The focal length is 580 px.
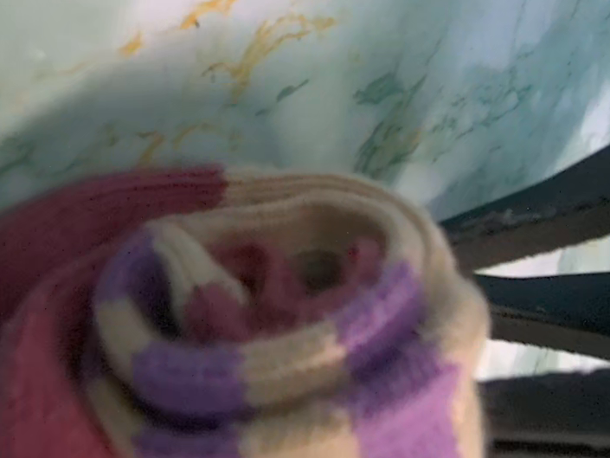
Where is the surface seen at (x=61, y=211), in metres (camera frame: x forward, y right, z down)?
(0.075, -0.033, -0.003)

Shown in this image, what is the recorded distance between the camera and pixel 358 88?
112 mm

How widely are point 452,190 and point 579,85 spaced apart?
0.210 feet

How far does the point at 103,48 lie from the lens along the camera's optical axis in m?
0.076

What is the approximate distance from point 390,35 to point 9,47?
7.4 centimetres

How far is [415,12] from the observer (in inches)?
4.71

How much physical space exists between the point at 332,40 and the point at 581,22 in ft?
0.323

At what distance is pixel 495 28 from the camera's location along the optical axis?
5.53 inches

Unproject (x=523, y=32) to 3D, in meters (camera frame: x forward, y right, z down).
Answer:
(0.149, 0.055, -0.047)

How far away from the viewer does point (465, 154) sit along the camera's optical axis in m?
0.141

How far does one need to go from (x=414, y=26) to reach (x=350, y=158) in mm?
30

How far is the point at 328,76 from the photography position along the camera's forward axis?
106mm

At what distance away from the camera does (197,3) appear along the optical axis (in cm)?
8.4

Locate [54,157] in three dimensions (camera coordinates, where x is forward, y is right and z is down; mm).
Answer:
(75, -34, -9)

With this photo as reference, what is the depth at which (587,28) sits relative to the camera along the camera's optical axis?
0.564 ft

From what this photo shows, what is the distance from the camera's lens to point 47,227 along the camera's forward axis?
0.244ft

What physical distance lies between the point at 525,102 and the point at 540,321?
5.9cm
